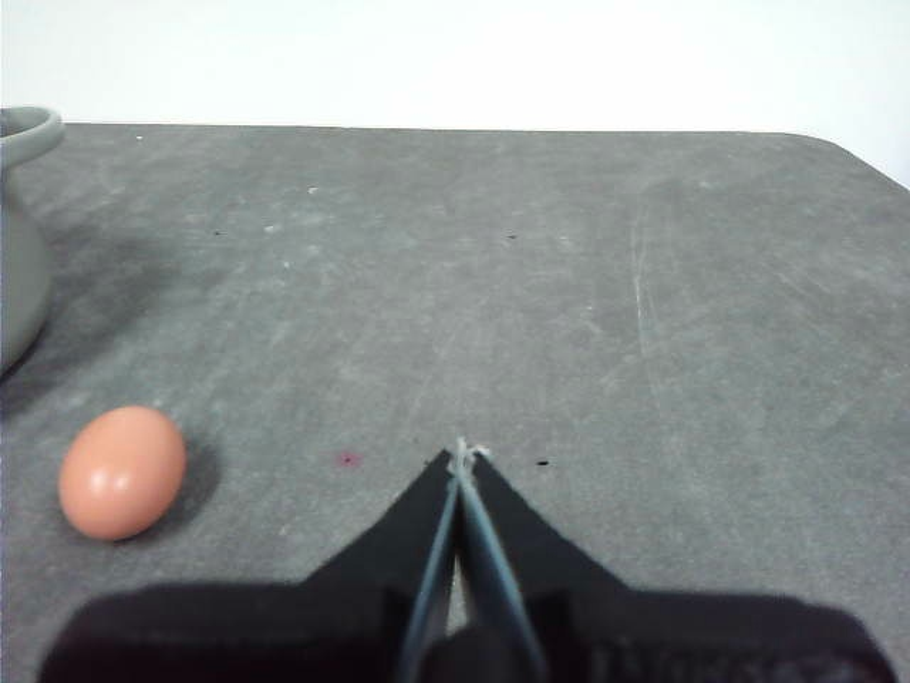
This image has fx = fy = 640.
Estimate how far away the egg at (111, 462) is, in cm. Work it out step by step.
Actual size: about 4.6 cm
Endpoints: (81, 432), (162, 514)
Apparent size = sqrt((162 - 81)^2 + (514 - 432)^2) = 115 px
Depth = focal length * actual size / apparent size = 640 * 4.6 / 115 = 25.6 cm
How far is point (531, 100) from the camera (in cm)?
70.1
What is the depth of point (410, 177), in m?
0.592
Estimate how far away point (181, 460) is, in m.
0.261
